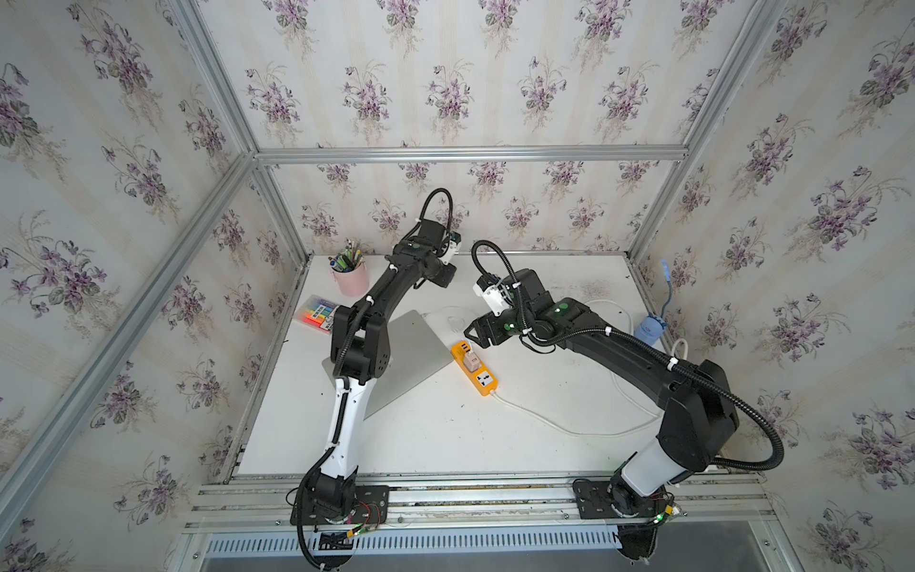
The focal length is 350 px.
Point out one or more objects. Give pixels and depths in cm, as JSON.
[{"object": "orange power strip", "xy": [483, 380], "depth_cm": 89.3}, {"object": "white charger adapter", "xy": [472, 361], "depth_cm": 87.6}, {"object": "pens in cup", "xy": [352, 259], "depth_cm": 105.0}, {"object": "white lamp usb cable", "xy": [590, 301], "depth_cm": 109.7}, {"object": "silver laptop", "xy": [412, 339], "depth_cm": 100.8}, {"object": "pink pen cup", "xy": [349, 282], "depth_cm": 106.6}]
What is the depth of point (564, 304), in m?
0.615
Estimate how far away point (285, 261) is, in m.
1.150
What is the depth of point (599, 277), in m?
1.158
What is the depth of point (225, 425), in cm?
84.9
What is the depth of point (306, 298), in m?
1.088
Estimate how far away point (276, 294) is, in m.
1.098
